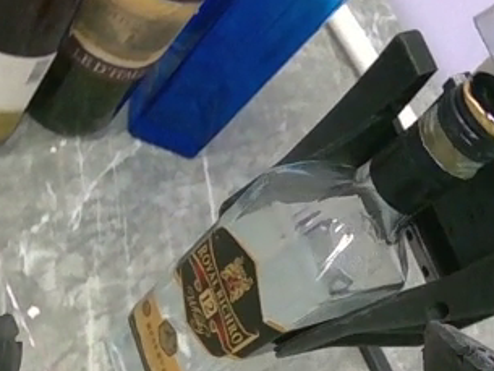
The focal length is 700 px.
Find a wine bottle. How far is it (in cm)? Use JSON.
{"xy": [298, 256], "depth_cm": 29.9}
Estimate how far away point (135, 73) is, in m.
0.441
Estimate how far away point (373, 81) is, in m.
0.298
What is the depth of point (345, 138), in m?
0.310
